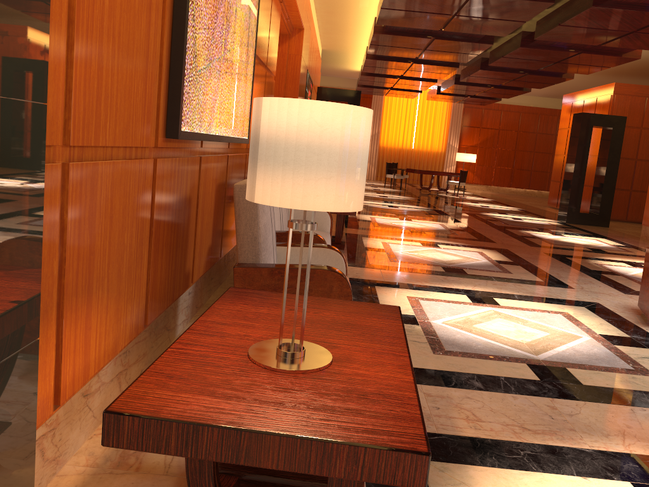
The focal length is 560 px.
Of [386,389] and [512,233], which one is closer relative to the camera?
[386,389]

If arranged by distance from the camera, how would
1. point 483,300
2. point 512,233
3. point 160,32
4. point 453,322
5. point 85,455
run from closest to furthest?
1. point 85,455
2. point 160,32
3. point 453,322
4. point 483,300
5. point 512,233

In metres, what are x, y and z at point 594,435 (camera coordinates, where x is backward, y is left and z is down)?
(-2.52, -1.21, 0.96)

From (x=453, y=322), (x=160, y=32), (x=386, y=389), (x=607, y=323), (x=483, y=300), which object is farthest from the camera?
(x=483, y=300)

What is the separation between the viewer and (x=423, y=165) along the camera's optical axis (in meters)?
24.1

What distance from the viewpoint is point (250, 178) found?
60.0 inches

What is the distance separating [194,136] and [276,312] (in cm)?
114

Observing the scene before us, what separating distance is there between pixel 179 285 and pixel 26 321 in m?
1.64

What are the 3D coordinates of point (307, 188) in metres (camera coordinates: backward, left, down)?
(-1.43, 0.04, -0.08)

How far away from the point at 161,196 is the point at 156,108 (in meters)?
0.40

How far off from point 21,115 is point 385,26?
31.1 feet

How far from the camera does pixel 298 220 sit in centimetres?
165

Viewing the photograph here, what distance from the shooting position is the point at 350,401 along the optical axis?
55.3 inches

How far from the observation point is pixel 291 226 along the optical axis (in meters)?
1.58

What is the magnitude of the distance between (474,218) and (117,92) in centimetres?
1065

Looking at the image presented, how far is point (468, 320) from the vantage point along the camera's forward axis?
4.15 meters

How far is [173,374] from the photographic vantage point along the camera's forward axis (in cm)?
146

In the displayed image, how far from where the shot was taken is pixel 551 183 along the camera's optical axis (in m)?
17.7

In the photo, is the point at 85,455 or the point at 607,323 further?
the point at 607,323

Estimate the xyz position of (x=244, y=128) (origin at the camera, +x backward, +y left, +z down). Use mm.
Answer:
(-4236, 605, -698)

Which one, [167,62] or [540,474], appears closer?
[540,474]

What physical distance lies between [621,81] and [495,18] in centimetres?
1205

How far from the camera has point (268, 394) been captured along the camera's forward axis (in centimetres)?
140
